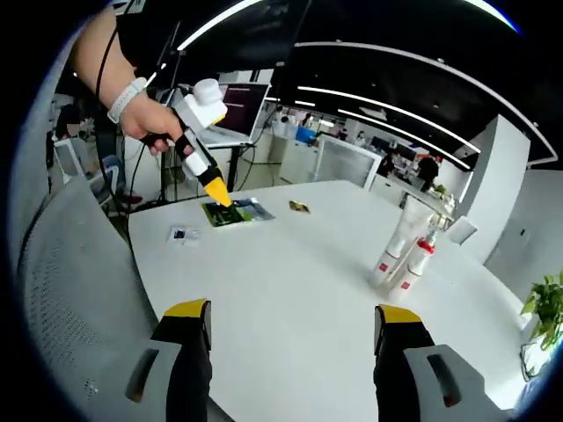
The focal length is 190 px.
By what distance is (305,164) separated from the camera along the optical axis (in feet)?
8.950

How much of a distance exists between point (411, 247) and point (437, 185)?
5.436 m

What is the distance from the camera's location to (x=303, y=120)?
4.791 meters

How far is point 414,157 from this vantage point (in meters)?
3.914

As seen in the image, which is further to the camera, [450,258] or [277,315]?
[450,258]

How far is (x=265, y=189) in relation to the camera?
61.8 cm

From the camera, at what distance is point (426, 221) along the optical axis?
0.276 meters

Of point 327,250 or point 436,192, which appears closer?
point 327,250

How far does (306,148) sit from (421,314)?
8.810ft

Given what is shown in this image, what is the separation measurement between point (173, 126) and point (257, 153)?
11.838 ft

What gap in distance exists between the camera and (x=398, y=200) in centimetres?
210.3

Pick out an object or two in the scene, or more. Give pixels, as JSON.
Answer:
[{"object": "grey mesh chair", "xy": [70, 290]}]

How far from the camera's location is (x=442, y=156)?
3.756 meters

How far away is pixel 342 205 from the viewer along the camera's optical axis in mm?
702

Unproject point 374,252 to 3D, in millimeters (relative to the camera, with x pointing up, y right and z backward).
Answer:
(-85, 213, -452)

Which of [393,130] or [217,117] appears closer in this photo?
[217,117]

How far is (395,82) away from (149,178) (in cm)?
415.9

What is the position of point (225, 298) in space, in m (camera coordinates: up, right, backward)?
(-0.109, -0.094, -0.231)
